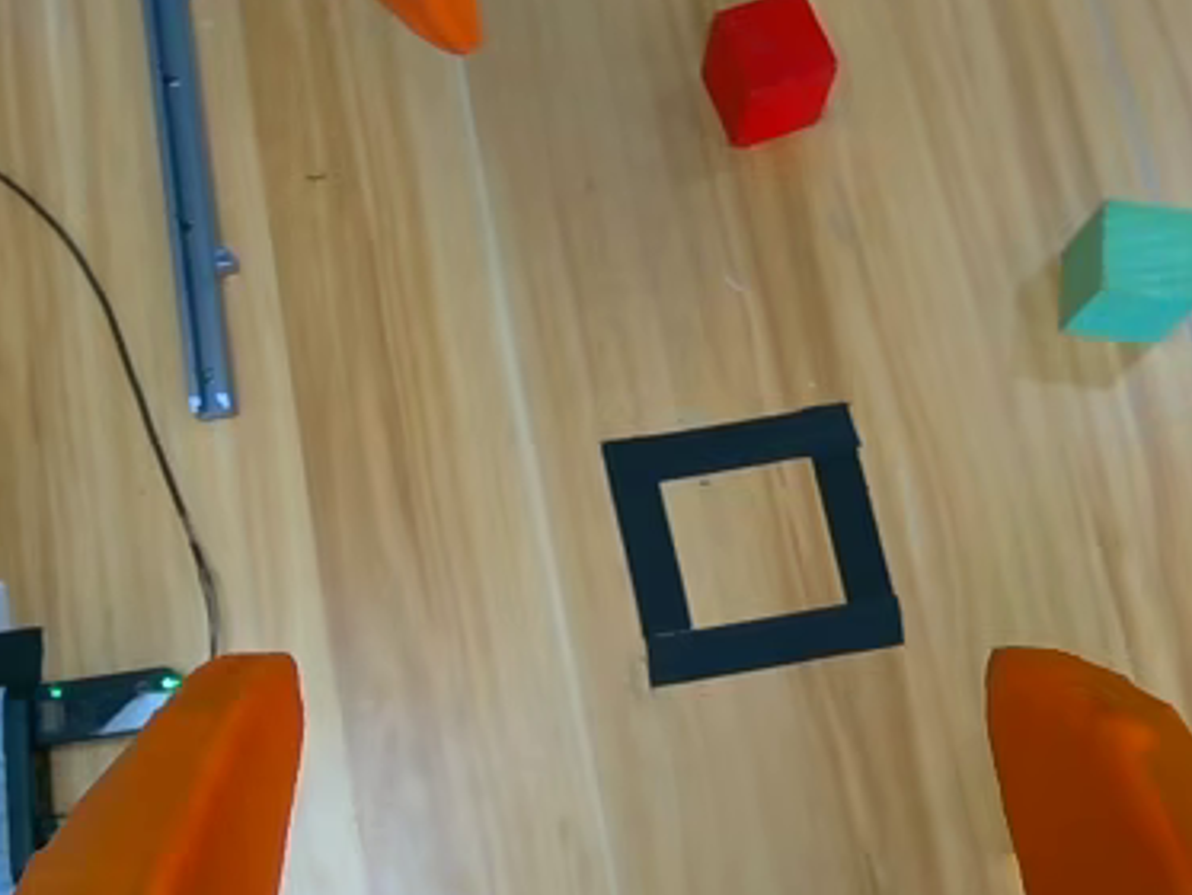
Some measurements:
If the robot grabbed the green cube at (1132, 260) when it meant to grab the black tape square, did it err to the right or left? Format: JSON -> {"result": "right"}
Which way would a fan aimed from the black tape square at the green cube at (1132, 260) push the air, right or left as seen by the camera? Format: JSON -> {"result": "right"}
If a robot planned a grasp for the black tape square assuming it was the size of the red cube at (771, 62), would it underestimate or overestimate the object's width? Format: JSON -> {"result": "underestimate"}
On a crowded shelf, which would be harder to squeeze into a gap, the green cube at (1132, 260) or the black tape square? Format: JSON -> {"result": "the black tape square"}
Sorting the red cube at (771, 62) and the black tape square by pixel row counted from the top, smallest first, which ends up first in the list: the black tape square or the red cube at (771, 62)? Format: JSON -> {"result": "the red cube"}
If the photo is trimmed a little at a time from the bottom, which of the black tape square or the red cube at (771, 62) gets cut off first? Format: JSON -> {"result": "the black tape square"}
